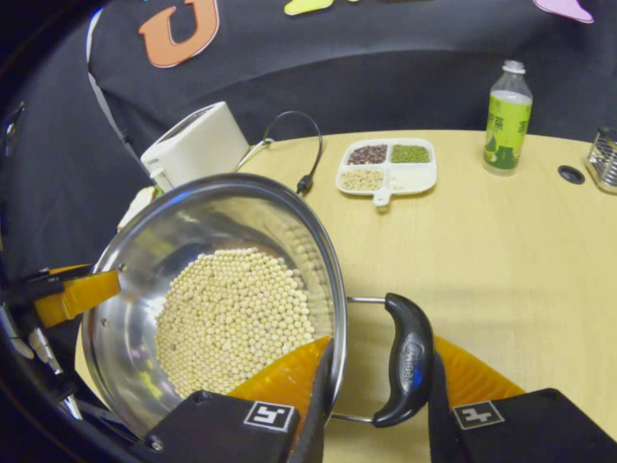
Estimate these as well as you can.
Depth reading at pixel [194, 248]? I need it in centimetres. 26.5 cm or so.
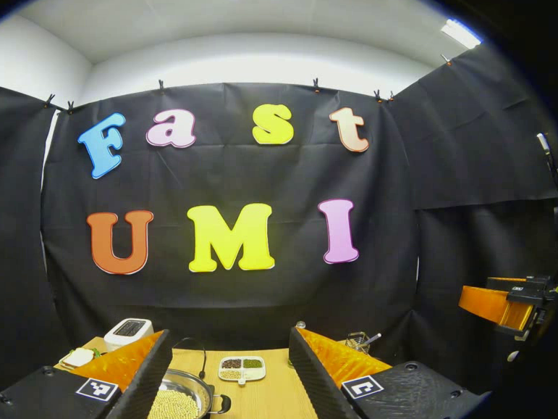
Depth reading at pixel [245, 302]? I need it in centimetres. 83.8 cm or so.
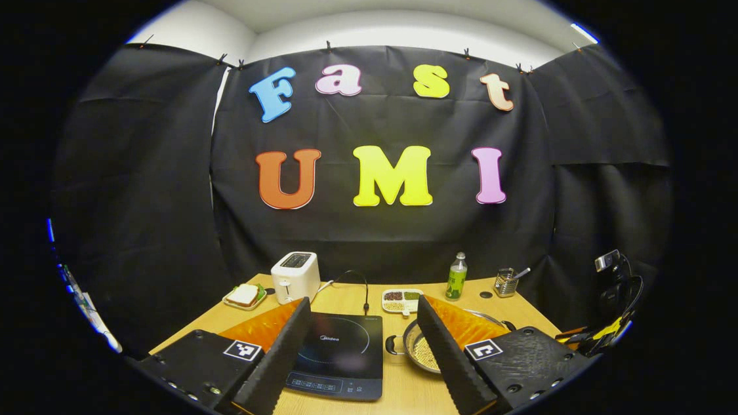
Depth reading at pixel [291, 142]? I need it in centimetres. 86.6 cm or so.
